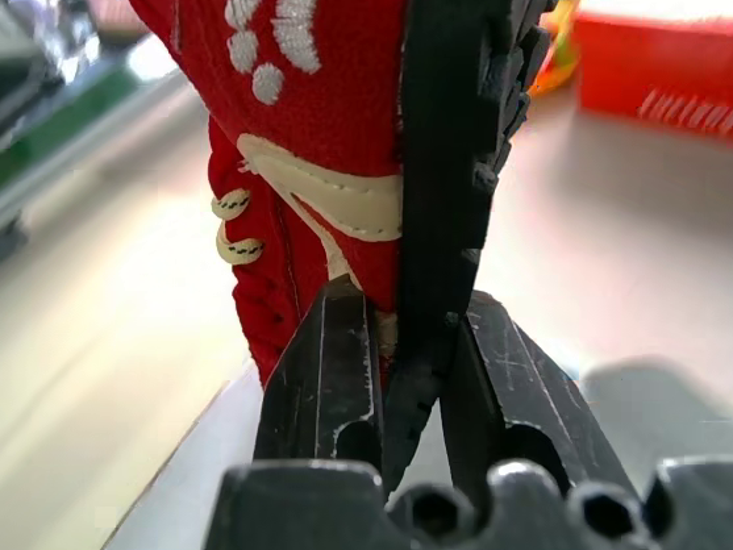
whats closer to the camera the point at (211, 173) or the point at (633, 292)
=> The point at (211, 173).
Between the point at (250, 388) and the point at (369, 95), what's closest to the camera?
=> The point at (369, 95).
For this image, determine the depth of the point at (646, 248). [inches]
=> 7.8 in.
Is the point at (70, 323) nearer the camera than the point at (377, 40) is? (yes/no)
=> No.
How far is the point at (369, 95) located from the point at (633, 292), in inches?
=> 6.3 in.
How distant is the point at (646, 248) from the point at (377, 40), in inches?
=> 6.7 in.
